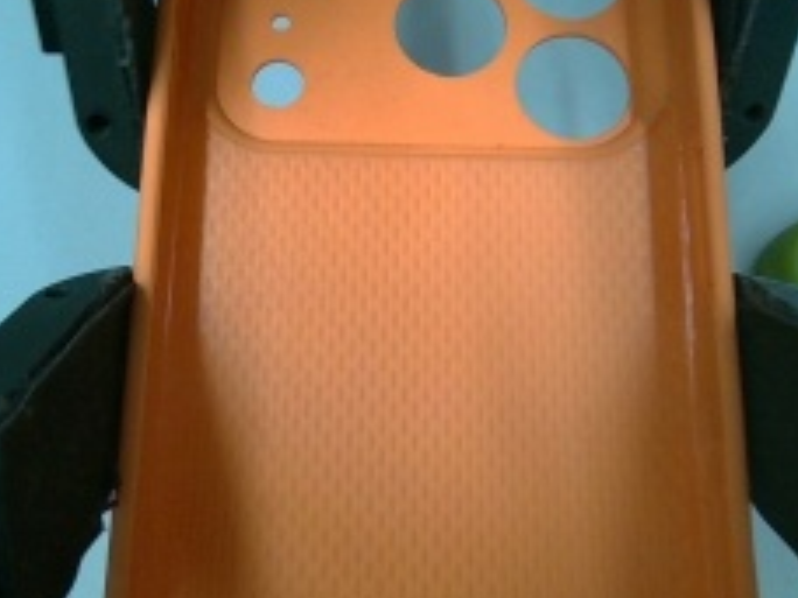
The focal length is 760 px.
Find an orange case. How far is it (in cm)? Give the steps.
Pixel: (435, 491)
Edges: (138, 255), (726, 255)
Span in pixels = 726 - 138 = 588 px
True span ~ 6.7 cm
Distance from the camera = focal length * true span / span in pixels = 760 * 6.7 / 588 = 8.7 cm
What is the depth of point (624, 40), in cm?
10.2
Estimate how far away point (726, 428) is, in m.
0.08
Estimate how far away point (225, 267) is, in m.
0.10
